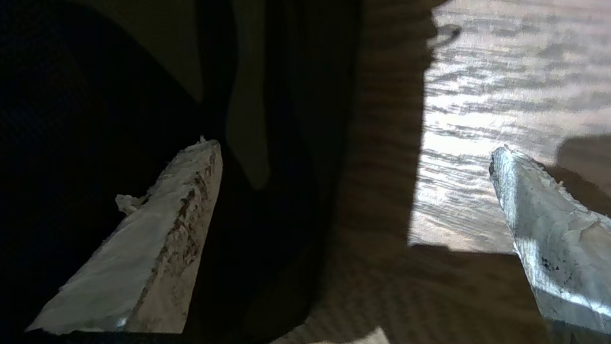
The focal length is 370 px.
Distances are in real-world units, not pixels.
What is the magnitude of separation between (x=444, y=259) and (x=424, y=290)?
20 millimetres

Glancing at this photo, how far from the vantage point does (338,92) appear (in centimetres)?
19.4

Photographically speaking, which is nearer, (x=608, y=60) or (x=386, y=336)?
(x=608, y=60)

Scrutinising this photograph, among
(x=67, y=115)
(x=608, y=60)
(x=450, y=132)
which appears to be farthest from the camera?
(x=450, y=132)

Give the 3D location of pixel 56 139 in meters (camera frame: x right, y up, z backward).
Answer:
(-0.064, 0.008, -0.100)

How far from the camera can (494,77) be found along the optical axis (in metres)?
0.160

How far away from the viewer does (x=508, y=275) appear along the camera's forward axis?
163mm

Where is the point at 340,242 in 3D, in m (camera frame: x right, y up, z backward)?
(0.020, -0.041, -0.216)

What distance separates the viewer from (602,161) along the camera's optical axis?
0.141 metres

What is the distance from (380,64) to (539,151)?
86 mm

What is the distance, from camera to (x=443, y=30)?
0.561ft

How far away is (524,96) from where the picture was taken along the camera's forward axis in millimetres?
153

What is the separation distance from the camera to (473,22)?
0.163 m

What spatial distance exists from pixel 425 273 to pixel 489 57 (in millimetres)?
107

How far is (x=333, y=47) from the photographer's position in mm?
186

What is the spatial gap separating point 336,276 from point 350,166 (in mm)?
65

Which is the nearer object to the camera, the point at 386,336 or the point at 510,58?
the point at 510,58

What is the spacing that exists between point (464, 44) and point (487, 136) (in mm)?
42

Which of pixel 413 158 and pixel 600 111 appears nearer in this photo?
pixel 600 111

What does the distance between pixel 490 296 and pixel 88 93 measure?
6.97 inches

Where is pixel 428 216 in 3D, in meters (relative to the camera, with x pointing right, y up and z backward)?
(0.061, -0.022, -0.182)

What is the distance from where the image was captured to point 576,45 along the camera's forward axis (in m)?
0.143

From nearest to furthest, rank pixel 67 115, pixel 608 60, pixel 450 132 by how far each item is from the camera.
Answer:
1. pixel 67 115
2. pixel 608 60
3. pixel 450 132
